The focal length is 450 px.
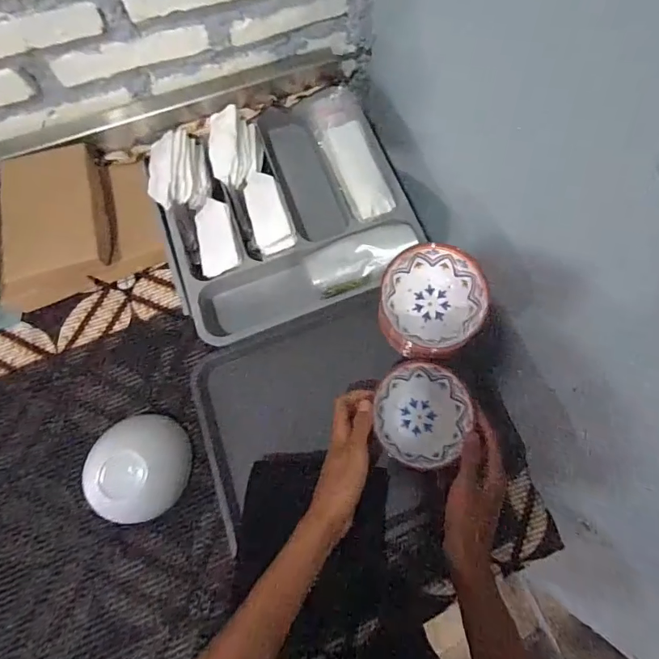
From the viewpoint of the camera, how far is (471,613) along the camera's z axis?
0.477 meters

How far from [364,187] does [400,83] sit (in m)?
0.192

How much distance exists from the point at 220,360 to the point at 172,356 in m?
0.068

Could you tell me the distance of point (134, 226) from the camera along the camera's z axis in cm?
74.3

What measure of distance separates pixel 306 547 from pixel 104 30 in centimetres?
63.1

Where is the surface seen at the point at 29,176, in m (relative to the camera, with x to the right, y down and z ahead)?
(-0.405, -0.212, 0.627)

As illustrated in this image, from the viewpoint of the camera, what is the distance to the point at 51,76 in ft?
1.899

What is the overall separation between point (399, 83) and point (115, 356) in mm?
577

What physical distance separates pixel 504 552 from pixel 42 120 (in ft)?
2.698

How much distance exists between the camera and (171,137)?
64.1 centimetres

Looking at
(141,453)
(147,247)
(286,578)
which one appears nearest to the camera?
(286,578)

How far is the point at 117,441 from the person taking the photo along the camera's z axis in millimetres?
560

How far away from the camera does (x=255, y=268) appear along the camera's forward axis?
0.631 meters

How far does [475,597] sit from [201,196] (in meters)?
0.598

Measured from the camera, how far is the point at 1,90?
0.580m

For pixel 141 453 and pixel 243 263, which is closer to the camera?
pixel 141 453

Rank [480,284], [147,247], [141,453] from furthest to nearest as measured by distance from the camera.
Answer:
[147,247]
[141,453]
[480,284]

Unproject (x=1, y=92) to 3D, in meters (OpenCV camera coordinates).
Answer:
(-0.421, -0.309, 0.583)

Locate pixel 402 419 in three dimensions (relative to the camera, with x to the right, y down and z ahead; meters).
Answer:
(0.093, 0.106, 0.576)

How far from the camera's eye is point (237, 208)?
665 mm

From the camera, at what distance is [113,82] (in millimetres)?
610

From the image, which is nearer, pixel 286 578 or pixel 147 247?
pixel 286 578

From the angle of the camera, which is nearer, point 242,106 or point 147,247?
point 242,106
